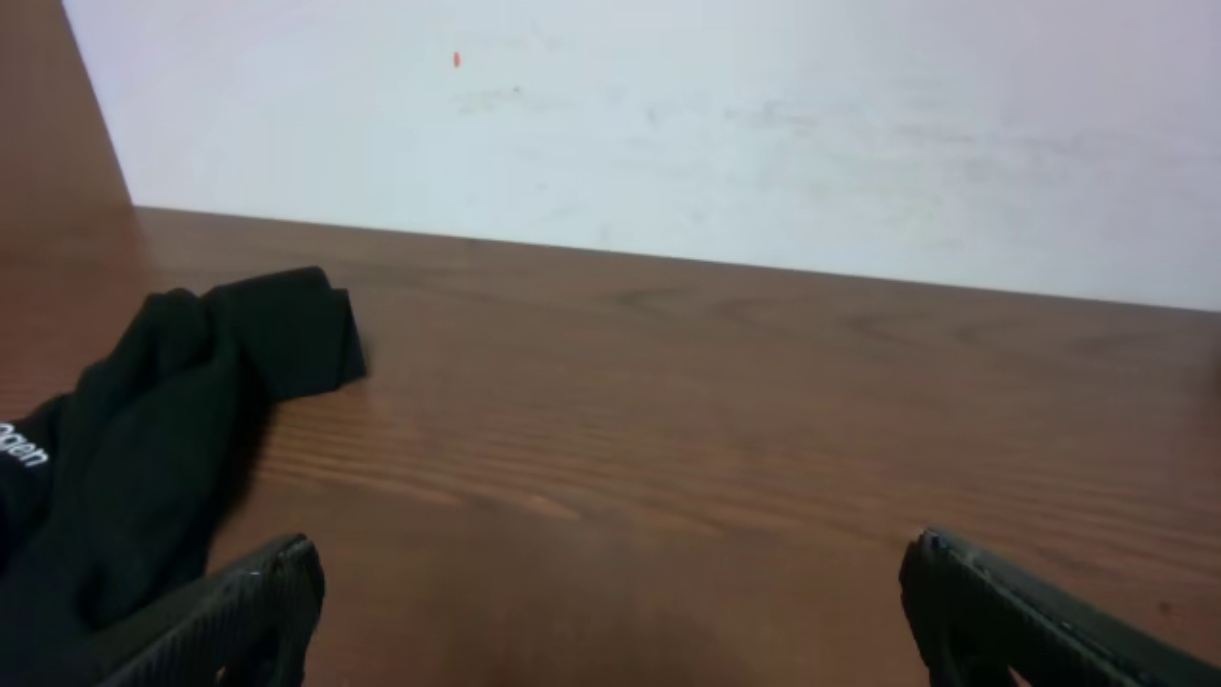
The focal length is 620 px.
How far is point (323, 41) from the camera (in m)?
0.548
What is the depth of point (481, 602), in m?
0.276
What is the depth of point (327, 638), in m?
0.256
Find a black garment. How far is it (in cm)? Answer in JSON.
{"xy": [121, 457], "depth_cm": 27.0}
